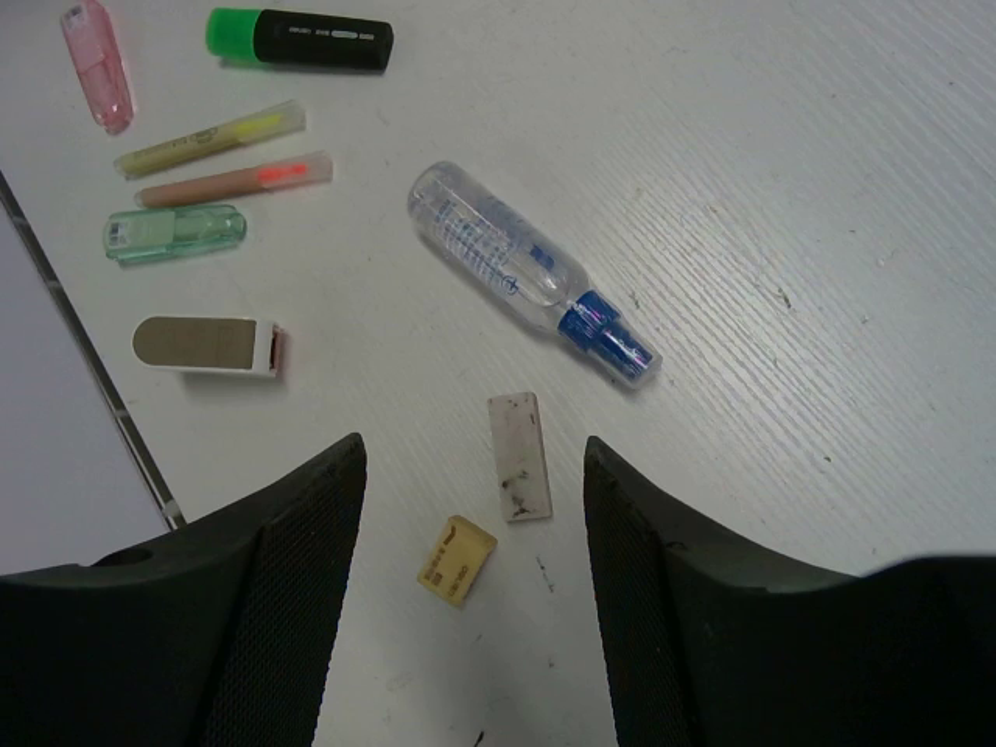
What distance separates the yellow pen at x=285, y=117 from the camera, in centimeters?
32.1
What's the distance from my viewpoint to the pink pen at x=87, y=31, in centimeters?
35.7
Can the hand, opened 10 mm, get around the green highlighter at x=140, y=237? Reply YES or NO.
NO
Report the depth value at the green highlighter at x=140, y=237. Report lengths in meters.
0.328
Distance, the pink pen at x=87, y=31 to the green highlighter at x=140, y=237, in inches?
5.5
